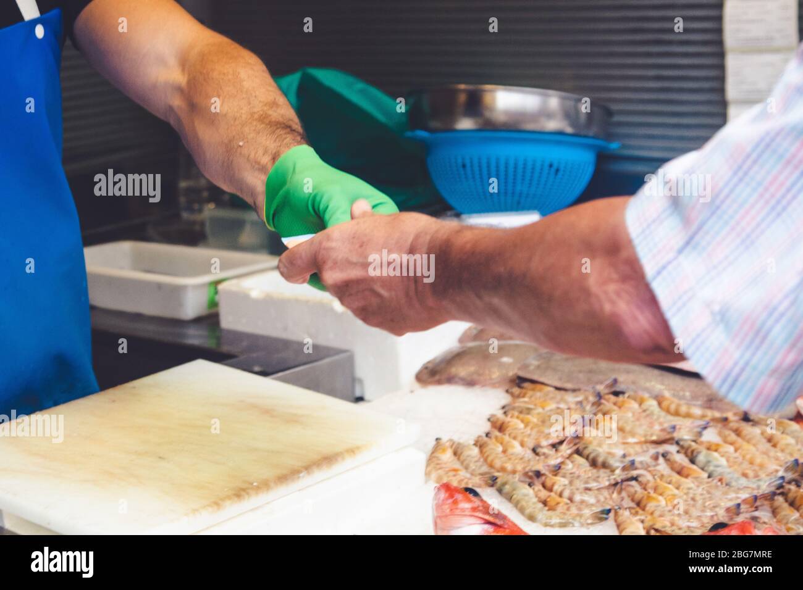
Which is farther from the spot the photo was taken from, the green rubber glove or the blue plastic colander? Tell me briefly.
The blue plastic colander is farther.
What would the stainless steel bowl measure tip to tip? Tell me briefly.
About 1.1 feet, I think.
Estimate the real-world distance between the stainless steel bowl near (506, 110) and the blue plastic colander near (510, 167). Tell me briefly.
Close to 0.4 feet.
